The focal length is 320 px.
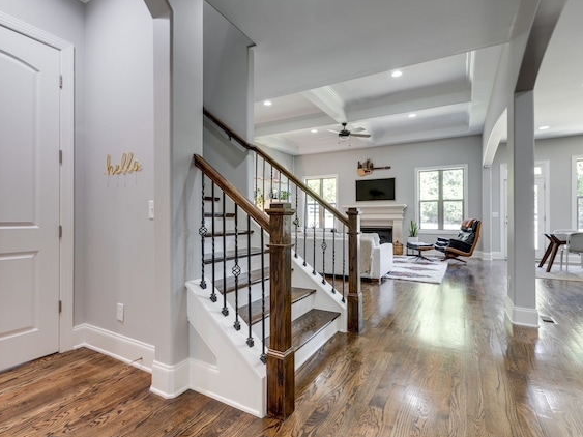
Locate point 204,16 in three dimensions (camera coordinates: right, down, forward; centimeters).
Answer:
(-81, -187, 293)

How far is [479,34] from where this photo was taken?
3.09m

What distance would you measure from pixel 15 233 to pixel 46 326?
72 cm

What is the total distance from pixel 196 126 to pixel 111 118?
0.85 m

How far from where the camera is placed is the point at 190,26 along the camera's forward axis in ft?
6.42

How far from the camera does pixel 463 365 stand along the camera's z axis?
7.46 ft

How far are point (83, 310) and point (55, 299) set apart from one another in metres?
0.22

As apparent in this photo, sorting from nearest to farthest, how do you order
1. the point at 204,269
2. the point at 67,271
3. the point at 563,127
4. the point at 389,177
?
the point at 204,269 < the point at 67,271 < the point at 563,127 < the point at 389,177

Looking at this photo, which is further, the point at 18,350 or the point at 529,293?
the point at 529,293

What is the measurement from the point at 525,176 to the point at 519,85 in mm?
841

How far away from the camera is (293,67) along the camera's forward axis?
149 inches

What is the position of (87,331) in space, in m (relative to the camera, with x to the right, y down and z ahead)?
(-1.62, 0.90, 2.51)

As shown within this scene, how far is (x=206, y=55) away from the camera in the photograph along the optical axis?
3090mm

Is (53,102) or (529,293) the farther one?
(529,293)

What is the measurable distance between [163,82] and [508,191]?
338 centimetres

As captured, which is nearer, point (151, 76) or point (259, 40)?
point (151, 76)

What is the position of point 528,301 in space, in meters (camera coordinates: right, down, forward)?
(2.22, 0.78, 3.04)

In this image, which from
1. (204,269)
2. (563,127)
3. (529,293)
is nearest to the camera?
(204,269)

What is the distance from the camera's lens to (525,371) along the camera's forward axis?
220 centimetres

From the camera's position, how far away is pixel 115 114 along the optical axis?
92.1 inches

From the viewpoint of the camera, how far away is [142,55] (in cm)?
222

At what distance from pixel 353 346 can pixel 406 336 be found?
1.81 ft

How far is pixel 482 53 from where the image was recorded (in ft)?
12.2
